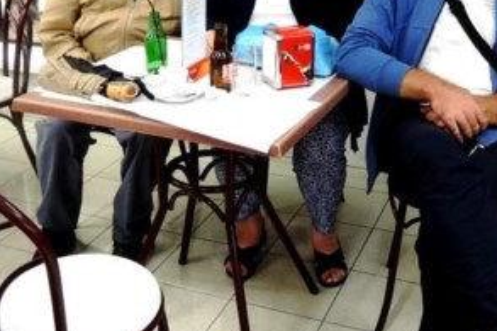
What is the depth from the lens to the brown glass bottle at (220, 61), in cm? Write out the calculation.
Edges: (220, 23), (220, 88)
Real span across the view: about 17.9 cm
Apparent span = 88 - 23 = 65 px
Focal length: about 590 px
Distance from the camera = focal length * real span / apparent span = 590 * 17.9 / 65 = 162.5 cm
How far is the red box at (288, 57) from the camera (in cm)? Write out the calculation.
Edges: (288, 26), (288, 88)
Real span across the view: about 17.7 cm
Apparent span = 88 - 26 = 62 px
Distance from the camera = focal length * real span / apparent span = 590 * 17.7 / 62 = 168.4 cm
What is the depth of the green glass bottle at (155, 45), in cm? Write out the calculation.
Edges: (155, 10), (155, 74)
Real span across the view: about 19.5 cm
Apparent span = 74 - 10 = 64 px
Distance from the camera = focal length * real span / apparent span = 590 * 19.5 / 64 = 179.8 cm
